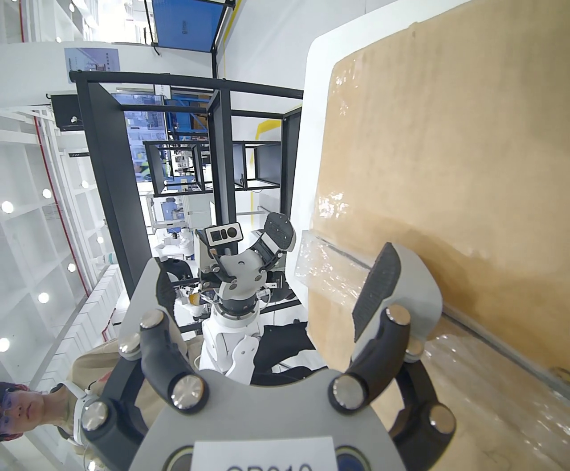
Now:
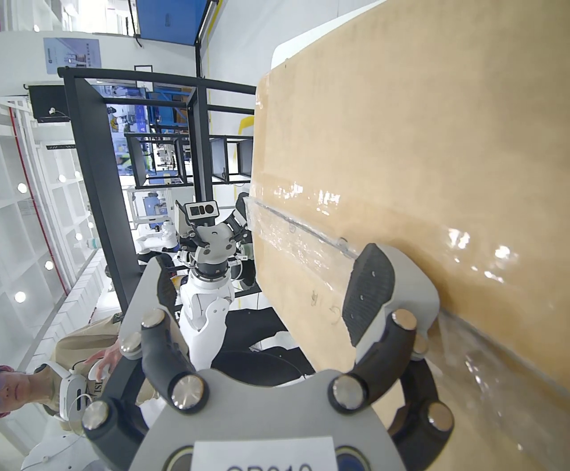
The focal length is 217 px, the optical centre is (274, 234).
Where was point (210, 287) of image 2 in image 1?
[237, 325]
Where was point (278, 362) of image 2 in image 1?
hidden
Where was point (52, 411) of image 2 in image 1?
[66, 433]
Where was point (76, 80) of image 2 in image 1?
[90, 85]
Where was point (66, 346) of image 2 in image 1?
[83, 364]
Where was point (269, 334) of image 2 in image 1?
[291, 353]
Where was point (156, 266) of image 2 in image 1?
on the gripper
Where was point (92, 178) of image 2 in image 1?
[108, 190]
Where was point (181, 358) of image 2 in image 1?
on the gripper
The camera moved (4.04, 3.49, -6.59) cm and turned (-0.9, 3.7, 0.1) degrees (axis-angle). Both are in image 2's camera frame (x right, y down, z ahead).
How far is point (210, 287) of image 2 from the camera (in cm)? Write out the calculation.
Same point in image 1: (237, 325)
Lens distortion: small
Without the rotation = (237, 325) rotated by (0.9, -3.7, -0.1) degrees = (223, 322)
Shift in y = 322 − 287 = 35 px
Pixels from centre = 322 − 234 = 88 px
Depth = (focal length × move down − pixels from centre × move ahead) / shift = (217 × 3.49 − 88 × (-6.59)) / 35 = (757.33 − (-579.92)) / 35 = 1337.25 / 35 = 38.2 cm
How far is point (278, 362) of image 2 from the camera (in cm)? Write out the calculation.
Same point in image 1: hidden, so can't triangulate
Depth by eye ≈ 97.9 cm
